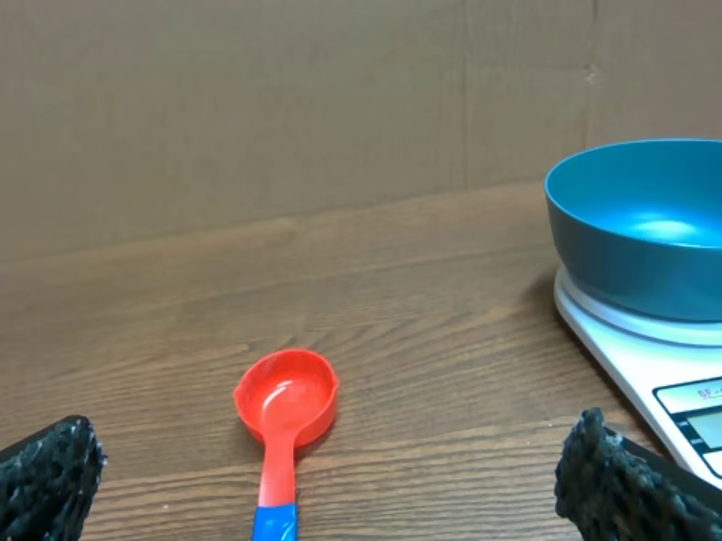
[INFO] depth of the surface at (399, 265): 47.3 cm
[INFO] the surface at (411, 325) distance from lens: 39.2 cm
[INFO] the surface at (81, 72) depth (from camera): 51.5 cm
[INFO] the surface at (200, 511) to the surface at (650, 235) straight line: 36.8 cm
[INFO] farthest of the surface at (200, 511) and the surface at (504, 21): the surface at (504, 21)
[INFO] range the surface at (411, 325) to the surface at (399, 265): 9.4 cm
